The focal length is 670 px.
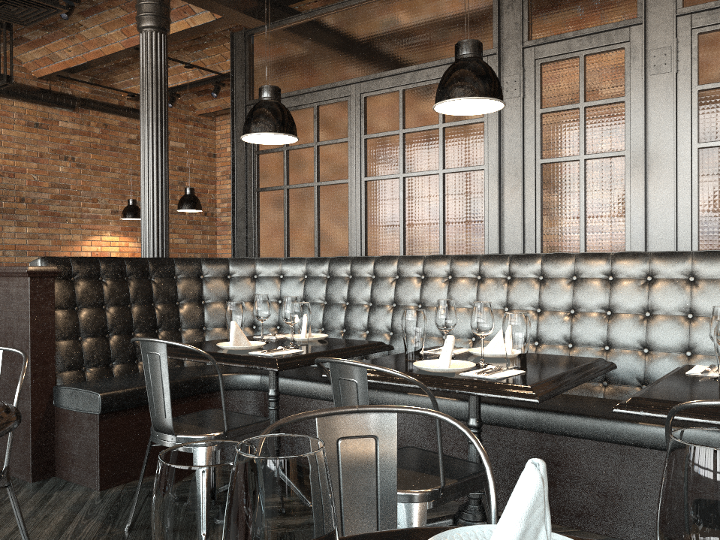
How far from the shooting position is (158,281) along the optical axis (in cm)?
431

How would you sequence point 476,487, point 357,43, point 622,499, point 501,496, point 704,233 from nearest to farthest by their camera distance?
point 476,487
point 622,499
point 501,496
point 704,233
point 357,43

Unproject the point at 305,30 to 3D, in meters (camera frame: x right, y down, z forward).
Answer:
(-0.41, -1.83, 5.09)

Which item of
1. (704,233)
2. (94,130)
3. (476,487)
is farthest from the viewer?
(94,130)

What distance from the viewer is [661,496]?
55 centimetres

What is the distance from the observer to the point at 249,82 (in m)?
5.43

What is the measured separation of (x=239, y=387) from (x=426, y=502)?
218 cm

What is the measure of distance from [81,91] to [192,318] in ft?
18.6

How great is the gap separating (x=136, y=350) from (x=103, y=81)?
610 cm

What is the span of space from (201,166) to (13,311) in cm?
698

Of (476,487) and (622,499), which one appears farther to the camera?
(622,499)

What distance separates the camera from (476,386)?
2.21 m

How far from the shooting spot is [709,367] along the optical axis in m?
2.39

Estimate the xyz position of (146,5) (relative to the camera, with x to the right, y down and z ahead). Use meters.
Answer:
(-1.55, -1.91, 4.82)

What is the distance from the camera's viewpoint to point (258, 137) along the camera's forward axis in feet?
11.3

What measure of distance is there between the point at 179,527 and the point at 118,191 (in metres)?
9.21

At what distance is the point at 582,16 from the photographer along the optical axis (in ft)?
12.7

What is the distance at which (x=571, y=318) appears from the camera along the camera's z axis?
3400 millimetres

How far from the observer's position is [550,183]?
3.98 m

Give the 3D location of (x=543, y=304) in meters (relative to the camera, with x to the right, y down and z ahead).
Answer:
(0.96, 0.18, 3.49)

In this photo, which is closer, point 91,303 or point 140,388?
point 140,388

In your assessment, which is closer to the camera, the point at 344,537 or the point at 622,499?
the point at 344,537

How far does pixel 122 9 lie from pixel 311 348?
493cm
